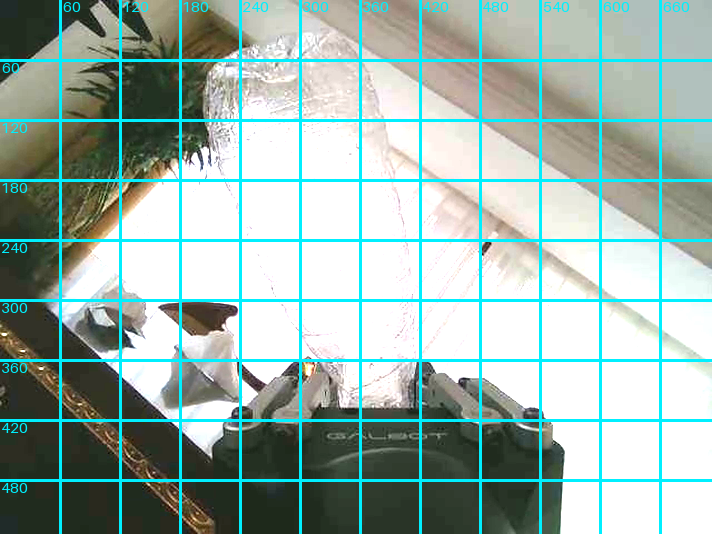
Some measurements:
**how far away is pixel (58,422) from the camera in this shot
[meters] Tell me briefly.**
Pixel (58,422) appears at a camera distance of 0.32 meters.

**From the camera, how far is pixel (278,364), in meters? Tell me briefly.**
The picture puts pixel (278,364) at a depth of 2.50 meters.

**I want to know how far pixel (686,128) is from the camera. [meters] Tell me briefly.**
Measured from the camera, pixel (686,128) is 1.70 meters away.

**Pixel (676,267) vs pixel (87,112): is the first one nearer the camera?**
Yes

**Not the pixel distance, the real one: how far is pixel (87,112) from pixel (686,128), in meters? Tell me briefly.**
From pixel (87,112) to pixel (686,128) it is 3.18 meters.

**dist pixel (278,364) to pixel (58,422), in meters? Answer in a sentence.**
Pixel (58,422) lies at a distance from pixel (278,364) of about 2.24 meters.

